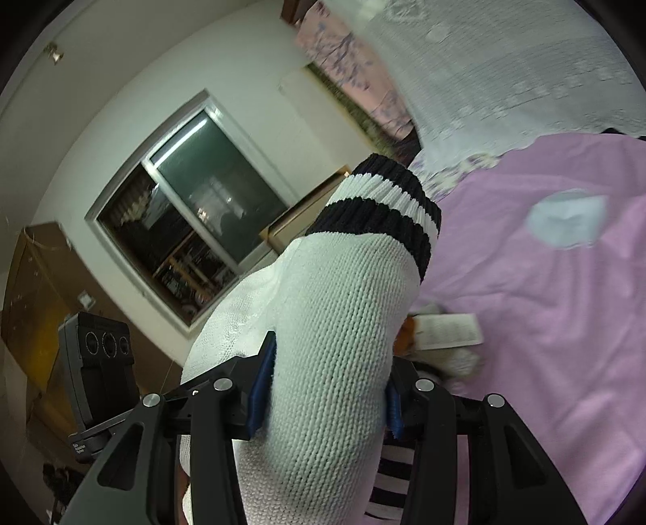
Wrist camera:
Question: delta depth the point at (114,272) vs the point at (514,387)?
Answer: 1.05 metres

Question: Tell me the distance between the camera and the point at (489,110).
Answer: 0.48 metres

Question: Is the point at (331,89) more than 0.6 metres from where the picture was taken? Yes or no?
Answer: yes

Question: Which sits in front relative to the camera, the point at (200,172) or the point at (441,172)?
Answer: the point at (441,172)

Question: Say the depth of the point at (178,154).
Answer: 1.26 metres

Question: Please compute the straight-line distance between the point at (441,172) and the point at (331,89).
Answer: 1.03 metres

